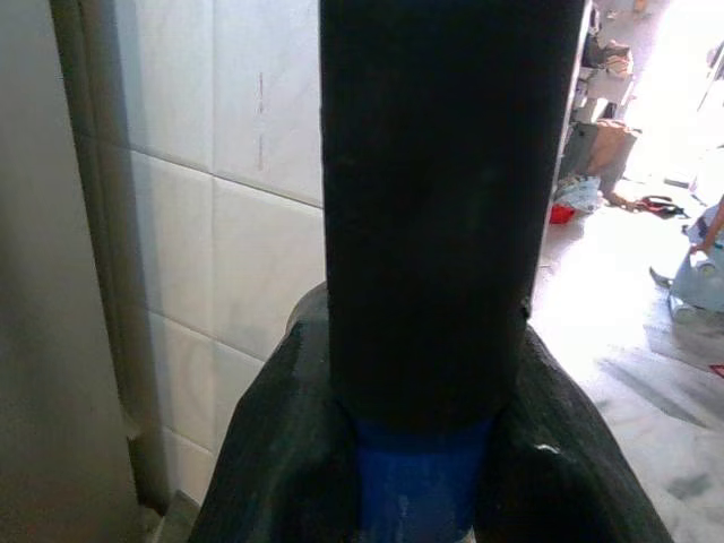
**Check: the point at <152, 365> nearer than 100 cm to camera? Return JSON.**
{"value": true}

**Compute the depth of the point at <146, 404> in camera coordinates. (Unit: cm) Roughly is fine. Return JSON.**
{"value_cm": 76}

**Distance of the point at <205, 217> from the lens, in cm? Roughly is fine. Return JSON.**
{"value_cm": 53}

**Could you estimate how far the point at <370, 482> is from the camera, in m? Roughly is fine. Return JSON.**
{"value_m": 0.06}

